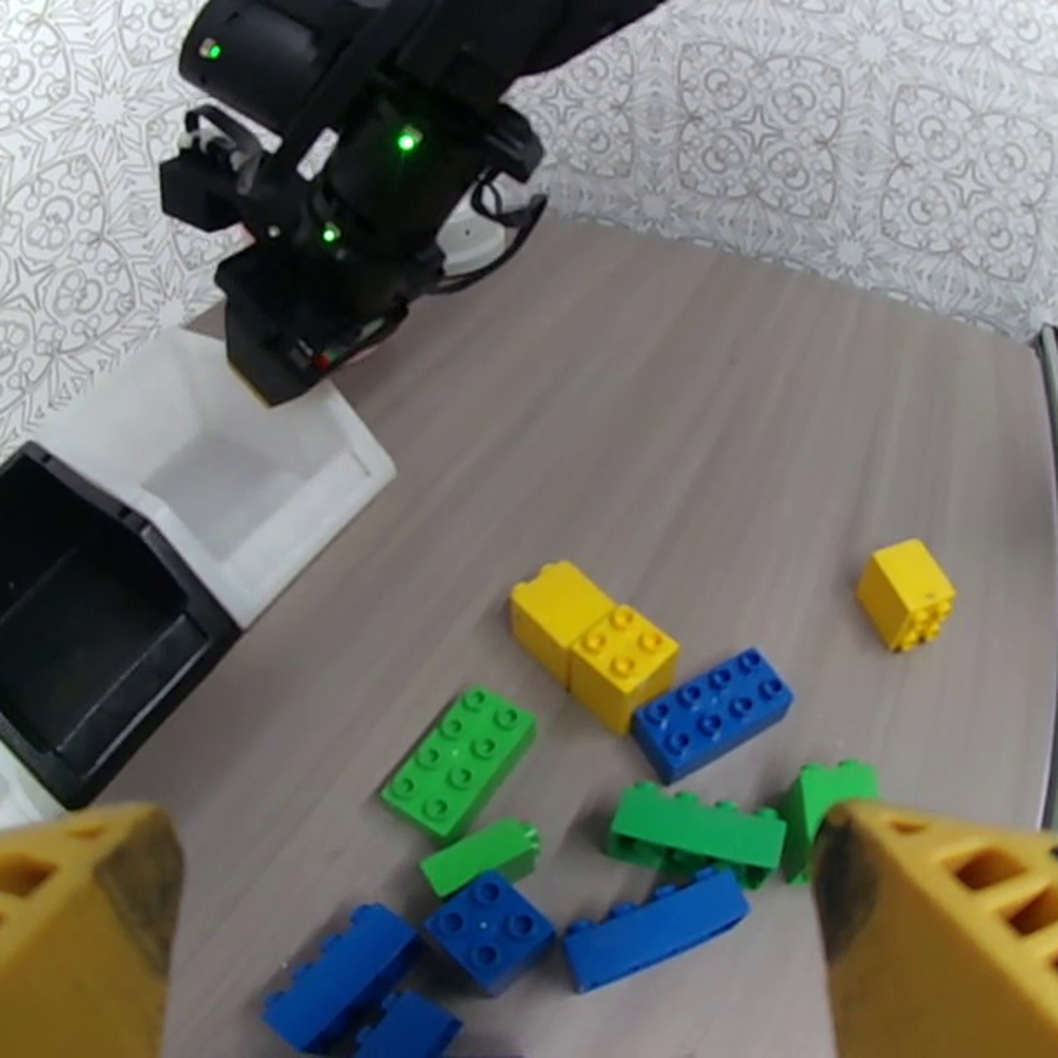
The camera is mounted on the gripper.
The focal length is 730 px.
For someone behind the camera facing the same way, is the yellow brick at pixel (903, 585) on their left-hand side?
no
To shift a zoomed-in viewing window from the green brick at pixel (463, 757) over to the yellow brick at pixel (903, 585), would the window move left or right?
right
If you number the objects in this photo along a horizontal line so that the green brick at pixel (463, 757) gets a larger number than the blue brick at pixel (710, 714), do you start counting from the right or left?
right
